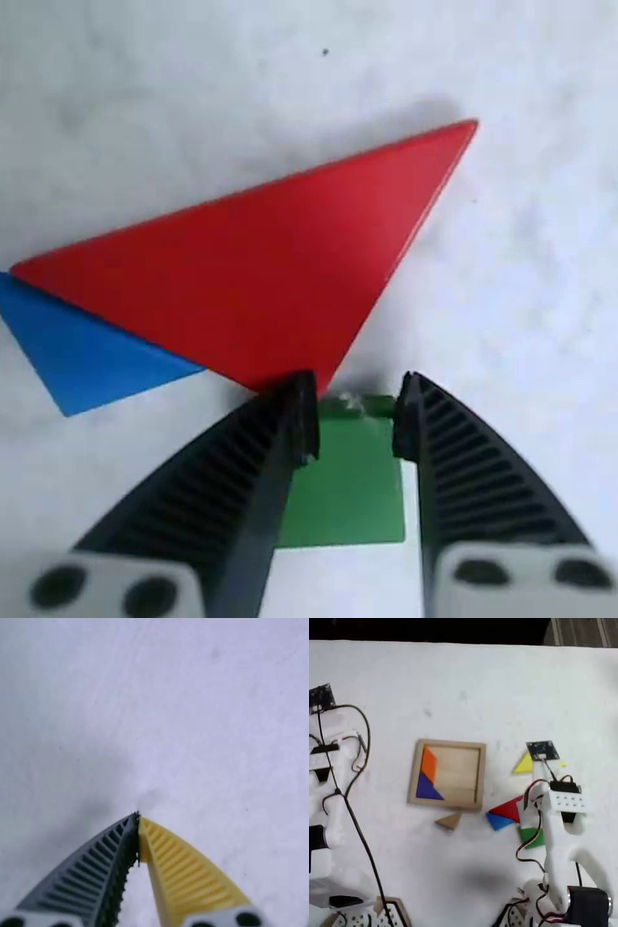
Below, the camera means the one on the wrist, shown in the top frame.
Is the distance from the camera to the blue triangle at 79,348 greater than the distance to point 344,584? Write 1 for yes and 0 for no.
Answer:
0
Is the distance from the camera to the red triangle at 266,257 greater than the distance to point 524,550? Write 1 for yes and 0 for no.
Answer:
1
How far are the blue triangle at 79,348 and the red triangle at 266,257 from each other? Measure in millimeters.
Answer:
approximately 46 millimeters
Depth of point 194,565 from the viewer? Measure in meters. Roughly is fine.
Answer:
approximately 0.08 meters
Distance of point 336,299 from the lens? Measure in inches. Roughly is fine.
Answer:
approximately 5 inches
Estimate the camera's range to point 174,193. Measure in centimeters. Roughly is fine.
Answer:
approximately 12 centimeters
